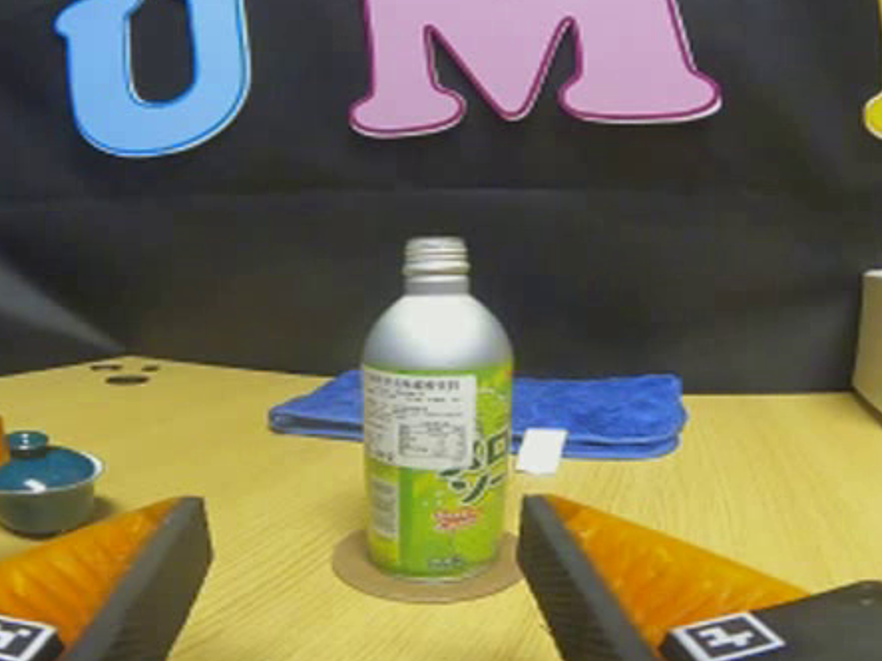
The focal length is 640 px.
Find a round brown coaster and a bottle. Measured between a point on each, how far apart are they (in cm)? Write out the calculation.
Round brown coaster: at (500, 580), depth ~ 26.7 cm
Bottle: at (439, 355), depth ~ 25.2 cm
Offset across the image ~ 13.3 cm
Depth offset = 26.7 - 25.2 = 1.5 cm
Total distance = sqrt(offset across the image**2 + depth offset**2) = sqrt(13.3**2 + 1.5**2) = 13.4 cm
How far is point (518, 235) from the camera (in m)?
0.613
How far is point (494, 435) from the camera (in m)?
0.259
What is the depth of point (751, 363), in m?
0.556
